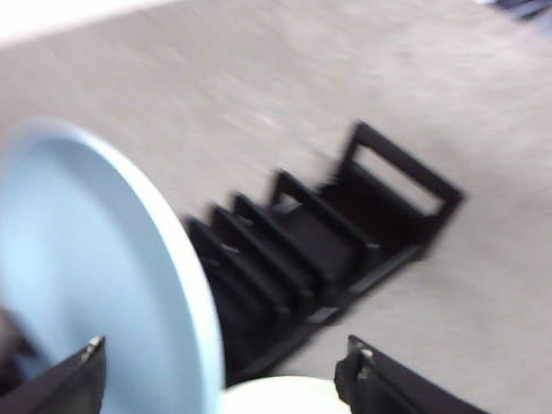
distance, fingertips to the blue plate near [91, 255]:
18.7 centimetres
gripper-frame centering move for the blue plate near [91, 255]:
left by 7.9 centimetres and down by 3.6 centimetres
